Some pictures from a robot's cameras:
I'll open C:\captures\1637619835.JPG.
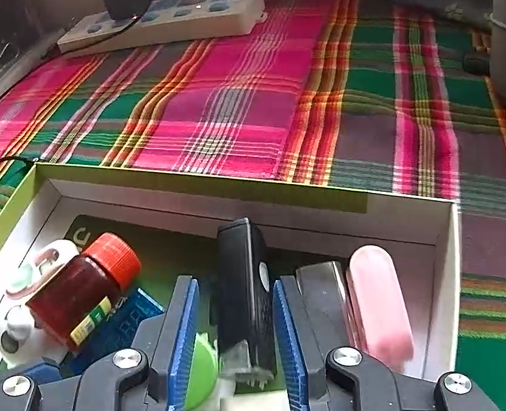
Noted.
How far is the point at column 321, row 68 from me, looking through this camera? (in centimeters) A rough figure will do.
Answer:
The point at column 321, row 68 has a depth from the camera of 27 cm.
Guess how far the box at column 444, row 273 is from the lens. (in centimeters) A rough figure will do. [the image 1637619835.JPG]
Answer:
As far as I can tell, the box at column 444, row 273 is 13 cm from the camera.
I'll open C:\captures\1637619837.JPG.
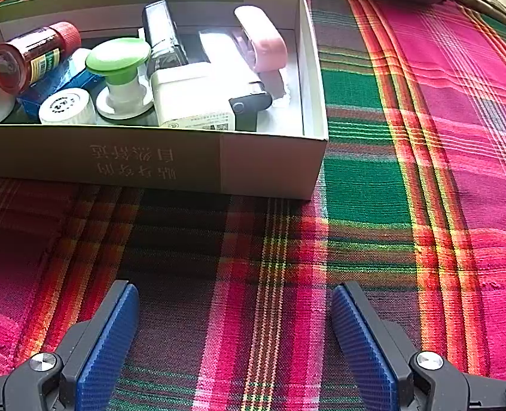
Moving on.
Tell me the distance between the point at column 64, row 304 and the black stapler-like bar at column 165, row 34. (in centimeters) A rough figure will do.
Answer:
The 3D distance between the point at column 64, row 304 and the black stapler-like bar at column 165, row 34 comes to 14 cm.
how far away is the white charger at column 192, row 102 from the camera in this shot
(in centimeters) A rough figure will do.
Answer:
The white charger at column 192, row 102 is at a depth of 15 cm.
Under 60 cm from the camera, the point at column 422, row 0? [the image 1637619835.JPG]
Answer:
yes
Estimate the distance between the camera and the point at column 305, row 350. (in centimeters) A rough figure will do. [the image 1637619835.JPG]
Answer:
From where the picture was taken, the point at column 305, row 350 is about 8 cm away.
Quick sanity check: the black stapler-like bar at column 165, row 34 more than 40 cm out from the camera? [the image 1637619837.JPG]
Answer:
no
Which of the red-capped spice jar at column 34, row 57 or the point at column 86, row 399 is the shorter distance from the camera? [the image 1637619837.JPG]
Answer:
The nearer to the camera, of the red-capped spice jar at column 34, row 57 and the point at column 86, row 399, is the point at column 86, row 399.
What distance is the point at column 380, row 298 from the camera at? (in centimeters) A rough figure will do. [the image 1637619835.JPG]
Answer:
The distance between the lens and the point at column 380, row 298 is 13 cm.
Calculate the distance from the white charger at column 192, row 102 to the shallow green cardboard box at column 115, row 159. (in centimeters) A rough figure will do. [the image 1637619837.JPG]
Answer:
Taking depth into account, the white charger at column 192, row 102 and the shallow green cardboard box at column 115, row 159 are 4 cm apart.
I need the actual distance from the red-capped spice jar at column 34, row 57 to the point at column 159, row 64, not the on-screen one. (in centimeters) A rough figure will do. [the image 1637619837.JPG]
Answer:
A string stretched from the red-capped spice jar at column 34, row 57 to the point at column 159, row 64 would measure 7 cm.
